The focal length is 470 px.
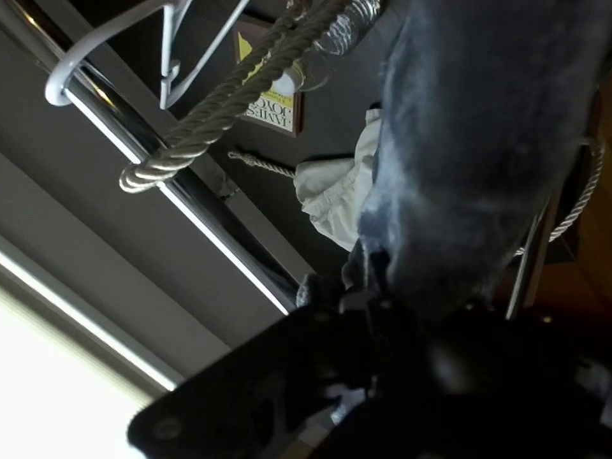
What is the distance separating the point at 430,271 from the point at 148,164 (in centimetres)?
17.6

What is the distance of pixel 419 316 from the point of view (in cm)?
12.9

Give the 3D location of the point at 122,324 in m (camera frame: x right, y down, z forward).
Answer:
(-0.407, 0.211, 1.040)

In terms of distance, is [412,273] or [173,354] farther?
[173,354]

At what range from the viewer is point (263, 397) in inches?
3.76

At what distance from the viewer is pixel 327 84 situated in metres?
0.70

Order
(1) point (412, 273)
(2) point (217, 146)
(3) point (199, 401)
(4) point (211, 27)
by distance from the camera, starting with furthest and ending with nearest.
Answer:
(2) point (217, 146), (4) point (211, 27), (1) point (412, 273), (3) point (199, 401)

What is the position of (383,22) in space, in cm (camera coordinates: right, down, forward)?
(9.7, -25.8, 58.4)

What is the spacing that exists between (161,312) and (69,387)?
239 millimetres

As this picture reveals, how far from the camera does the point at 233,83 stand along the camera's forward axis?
291 mm

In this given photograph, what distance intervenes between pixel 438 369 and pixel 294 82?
0.42 m

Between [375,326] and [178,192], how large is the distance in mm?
185

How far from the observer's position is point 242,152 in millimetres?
906

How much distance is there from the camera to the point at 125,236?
1.10m

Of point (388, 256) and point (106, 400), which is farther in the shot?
point (106, 400)

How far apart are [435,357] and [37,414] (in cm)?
104.7

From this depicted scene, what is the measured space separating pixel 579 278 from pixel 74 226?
132.2 centimetres

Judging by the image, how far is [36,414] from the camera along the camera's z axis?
0.92 m

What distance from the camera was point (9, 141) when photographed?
3.218 ft

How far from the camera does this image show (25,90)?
1016 mm

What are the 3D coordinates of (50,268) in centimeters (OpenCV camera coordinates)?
(-52.9, 8.1, 97.5)

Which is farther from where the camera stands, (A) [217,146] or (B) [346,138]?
(A) [217,146]

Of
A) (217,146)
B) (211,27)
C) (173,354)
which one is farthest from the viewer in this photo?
(173,354)
